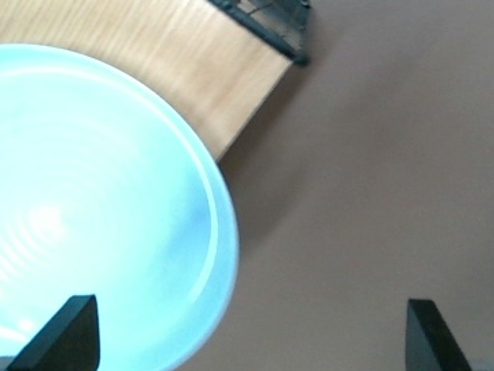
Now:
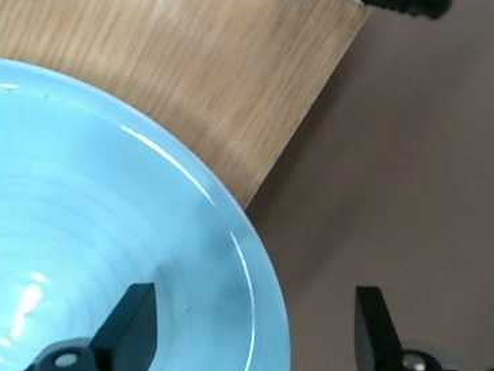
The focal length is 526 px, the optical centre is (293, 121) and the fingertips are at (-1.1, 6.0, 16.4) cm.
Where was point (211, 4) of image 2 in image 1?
[202, 30]
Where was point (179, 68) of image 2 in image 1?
[180, 65]
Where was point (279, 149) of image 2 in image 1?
[241, 125]
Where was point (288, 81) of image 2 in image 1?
[249, 82]
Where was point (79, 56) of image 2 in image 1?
[115, 51]
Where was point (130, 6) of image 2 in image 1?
[151, 22]
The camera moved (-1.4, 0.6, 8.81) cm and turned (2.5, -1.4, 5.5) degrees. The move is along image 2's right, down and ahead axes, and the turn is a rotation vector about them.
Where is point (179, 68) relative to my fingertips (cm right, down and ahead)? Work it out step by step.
Match in image 1: (180, 65)
Lens distortion: small
Without the rotation = (180, 65) rotated by (-2.5, 1.4, -5.5) degrees = (190, 99)
Shift in y = 99 − 68 = 31 px
Pixels from centre = 99 − 121 = -22 px
Depth = (focal length × move down − pixels from centre × move ahead) ÷ shift = (526 × 0.6 − (-22) × 8.81) ÷ 31 = (315.6 − (-193.82)) ÷ 31 = 509.42 ÷ 31 = 16.4 cm
Right of the camera = (x − centre x) × depth ÷ focal length = (179 − 293) × 16.4 ÷ 526 = -3.6 cm
Down from the camera = (y − centre y) × depth ÷ focal length = (68 − 121) × 16.4 ÷ 526 = -1.7 cm
Offset = (right, down, depth) − fingertips = (-3.6, -1.7, 16.4) − (-1.1, 6.0, 16.4) = (-2.5, -7.7, 0.0) cm
Between the fingers? no
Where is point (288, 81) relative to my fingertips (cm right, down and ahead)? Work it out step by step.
Match in image 1: (249, 82)
Lens distortion: small
Without the rotation = (249, 82) rotated by (-2.5, 1.4, -5.5) degrees = (260, 109)
Shift in x = 260 − 288 = -28 px
Pixels from centre = 260 − 293 = -33 px
Depth = (focal length × move right − pixels from centre × move ahead) ÷ shift = (526 × (-1.4) − (-33) × 8.81) ÷ (-28) = (-736.4 − (-290.73)) ÷ (-28) = -445.67 ÷ (-28) = 15.9 cm
Right of the camera = (x − centre x) × depth ÷ focal length = (288 − 293) × 15.9 ÷ 526 = -0.2 cm
Down from the camera = (y − centre y) × depth ÷ focal length = (81 − 121) × 15.9 ÷ 526 = -1.2 cm
Offset = (right, down, depth) − fingertips = (-0.2, -1.2, 15.9) − (-1.1, 6.0, 16.4) = (0.9, -7.2, -0.5) cm
Between the fingers? no
